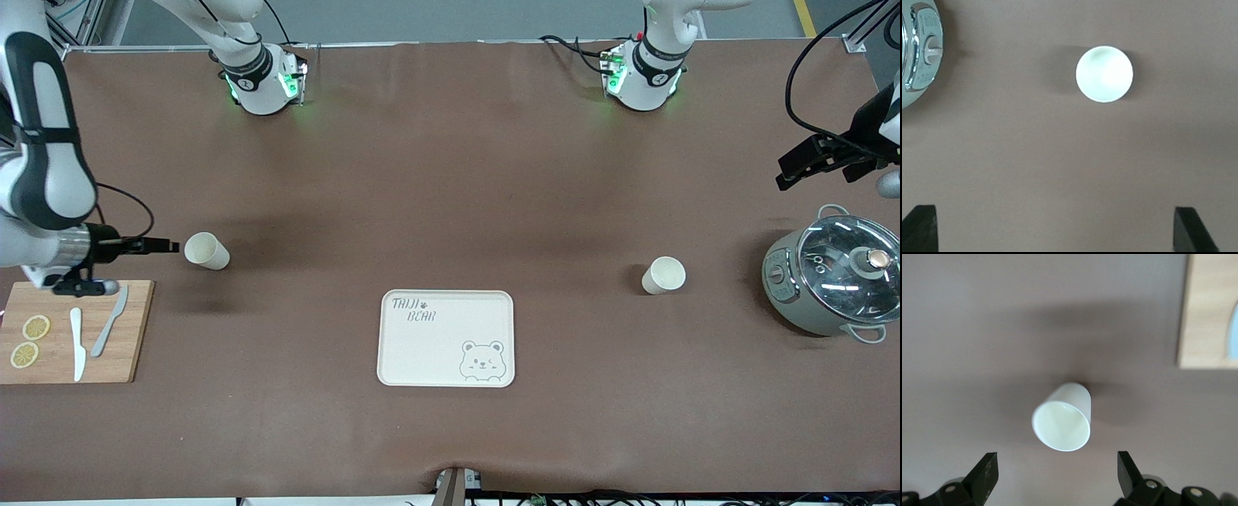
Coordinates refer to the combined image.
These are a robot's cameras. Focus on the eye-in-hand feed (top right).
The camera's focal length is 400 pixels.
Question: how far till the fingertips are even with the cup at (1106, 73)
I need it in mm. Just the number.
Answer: 401

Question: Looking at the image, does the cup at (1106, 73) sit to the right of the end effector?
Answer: Yep.

